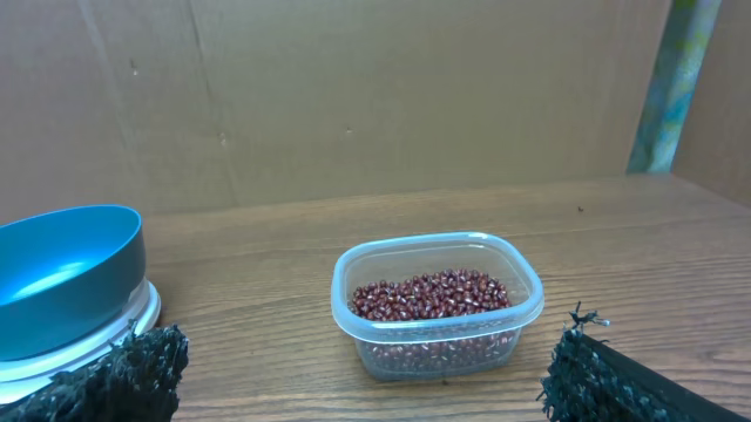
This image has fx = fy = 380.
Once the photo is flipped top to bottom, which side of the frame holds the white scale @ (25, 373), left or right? Left
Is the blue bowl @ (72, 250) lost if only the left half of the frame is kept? No
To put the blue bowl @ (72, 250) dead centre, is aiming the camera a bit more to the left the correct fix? Yes
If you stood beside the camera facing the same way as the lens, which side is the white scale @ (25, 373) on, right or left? Left
